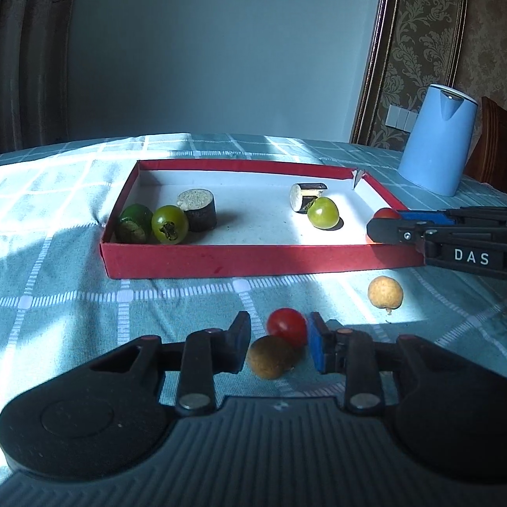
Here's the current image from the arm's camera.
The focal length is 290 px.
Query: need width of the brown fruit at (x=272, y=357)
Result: 0.027 meters
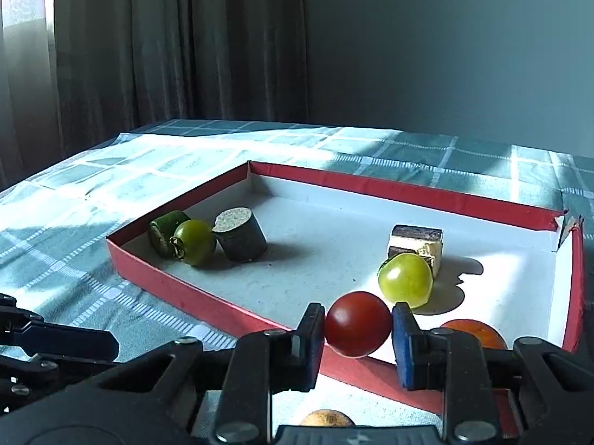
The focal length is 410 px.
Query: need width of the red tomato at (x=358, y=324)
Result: 0.024 meters
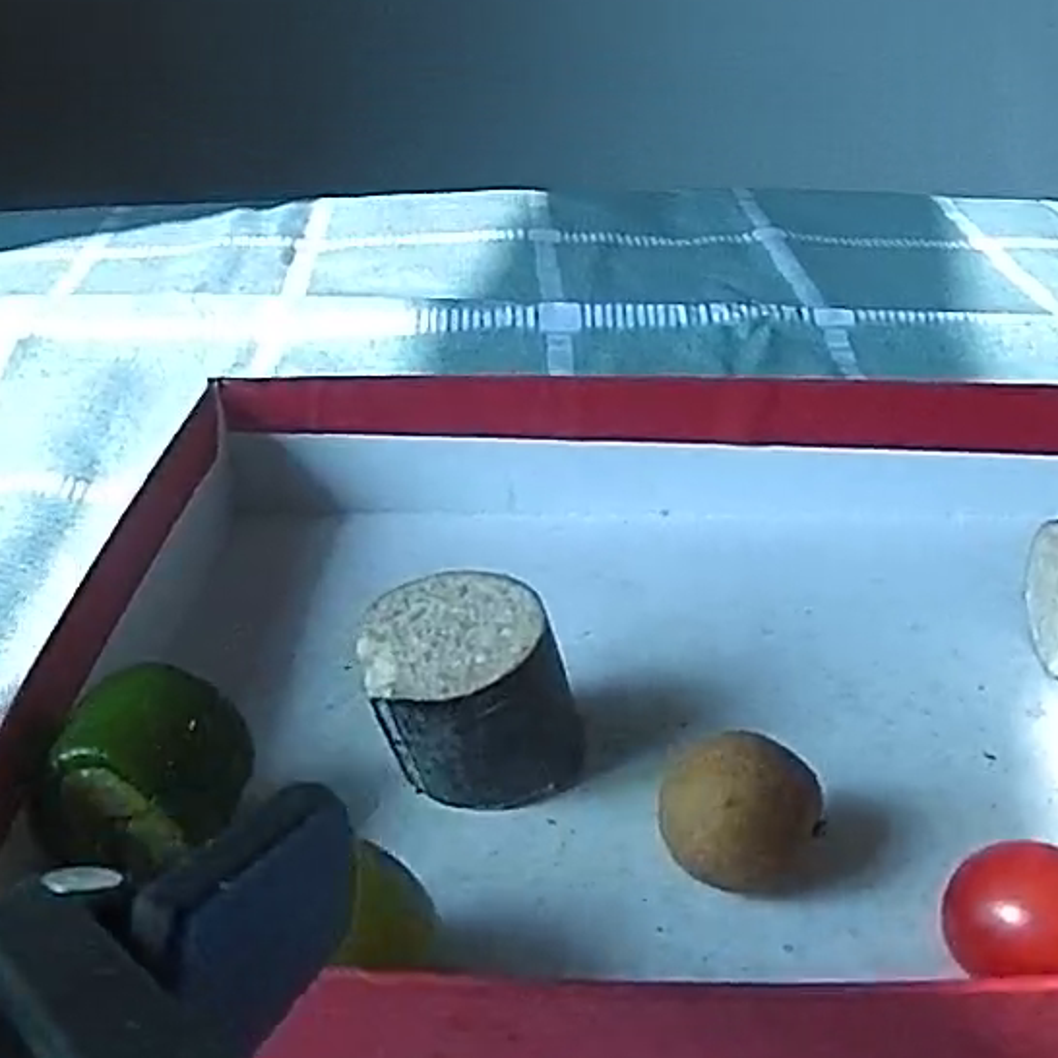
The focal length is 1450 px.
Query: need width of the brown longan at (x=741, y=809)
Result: 0.027 meters
